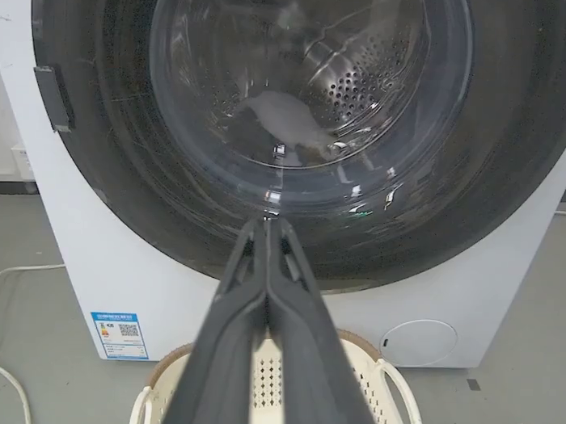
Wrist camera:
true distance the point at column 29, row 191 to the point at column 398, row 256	110 cm
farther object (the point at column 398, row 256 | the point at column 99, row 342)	The point at column 99, row 342
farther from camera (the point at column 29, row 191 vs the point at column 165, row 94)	The point at column 29, row 191
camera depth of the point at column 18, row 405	60 cm
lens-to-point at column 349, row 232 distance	44 cm
